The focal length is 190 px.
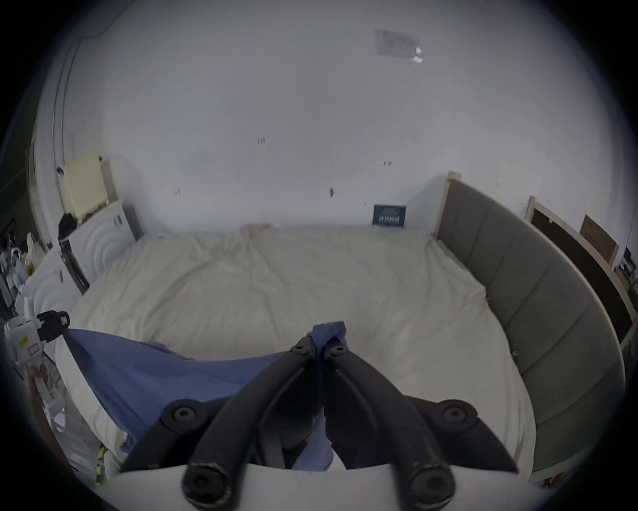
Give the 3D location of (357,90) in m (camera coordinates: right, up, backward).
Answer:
(0.174, 0.737, -0.624)

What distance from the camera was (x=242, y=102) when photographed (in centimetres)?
67.6

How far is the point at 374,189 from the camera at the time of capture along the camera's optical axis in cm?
88.9

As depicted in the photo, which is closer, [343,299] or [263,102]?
[343,299]

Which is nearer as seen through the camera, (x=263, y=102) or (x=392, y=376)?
(x=392, y=376)

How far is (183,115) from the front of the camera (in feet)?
2.25

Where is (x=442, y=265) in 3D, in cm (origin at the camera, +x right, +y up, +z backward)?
(47.1, -3.9, -61.9)

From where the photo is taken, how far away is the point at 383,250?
0.75 meters

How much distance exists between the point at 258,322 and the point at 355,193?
0.74 metres

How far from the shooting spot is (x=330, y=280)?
0.62 metres

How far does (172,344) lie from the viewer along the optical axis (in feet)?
1.32

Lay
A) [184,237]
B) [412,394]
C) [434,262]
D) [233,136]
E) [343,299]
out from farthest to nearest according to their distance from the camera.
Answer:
[184,237] → [233,136] → [434,262] → [343,299] → [412,394]

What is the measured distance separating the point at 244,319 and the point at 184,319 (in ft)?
0.69

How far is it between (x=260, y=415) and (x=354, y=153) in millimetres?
942

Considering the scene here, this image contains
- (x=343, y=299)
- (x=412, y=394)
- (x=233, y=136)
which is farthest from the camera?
(x=233, y=136)

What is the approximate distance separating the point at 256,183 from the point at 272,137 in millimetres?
259

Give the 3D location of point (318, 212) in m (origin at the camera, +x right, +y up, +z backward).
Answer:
(0.000, 0.228, -0.985)

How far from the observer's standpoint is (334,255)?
0.74 m

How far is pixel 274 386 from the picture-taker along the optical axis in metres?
0.06

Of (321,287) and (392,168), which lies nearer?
(321,287)

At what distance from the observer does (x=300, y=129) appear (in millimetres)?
753

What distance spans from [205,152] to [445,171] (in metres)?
1.29

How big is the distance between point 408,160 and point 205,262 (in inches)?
41.08
